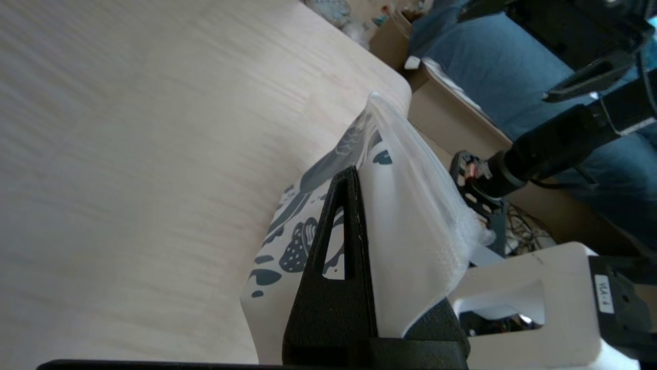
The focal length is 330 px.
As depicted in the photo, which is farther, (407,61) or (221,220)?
(407,61)

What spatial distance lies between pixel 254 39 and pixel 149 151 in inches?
6.48

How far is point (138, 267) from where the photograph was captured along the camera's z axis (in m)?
0.204

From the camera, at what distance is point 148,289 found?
202 millimetres

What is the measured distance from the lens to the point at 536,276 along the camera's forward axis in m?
0.403

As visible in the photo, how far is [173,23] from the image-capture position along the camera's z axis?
0.290 meters

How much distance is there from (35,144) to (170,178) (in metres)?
0.078

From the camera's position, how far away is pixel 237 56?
0.313 meters

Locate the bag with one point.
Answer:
(410, 221)

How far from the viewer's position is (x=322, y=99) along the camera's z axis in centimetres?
34.9

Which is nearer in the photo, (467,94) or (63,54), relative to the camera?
(63,54)

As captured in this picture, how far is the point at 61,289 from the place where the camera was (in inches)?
7.12

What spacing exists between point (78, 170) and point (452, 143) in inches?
66.28

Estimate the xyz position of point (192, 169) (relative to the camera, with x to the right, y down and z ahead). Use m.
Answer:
(-0.103, -0.013, 0.248)

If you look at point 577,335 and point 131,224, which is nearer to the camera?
point 131,224

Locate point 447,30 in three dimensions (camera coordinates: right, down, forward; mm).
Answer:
(450, -597, 1267)

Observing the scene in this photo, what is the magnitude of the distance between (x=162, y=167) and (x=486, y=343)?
42.0 centimetres

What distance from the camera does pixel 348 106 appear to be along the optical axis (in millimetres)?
366
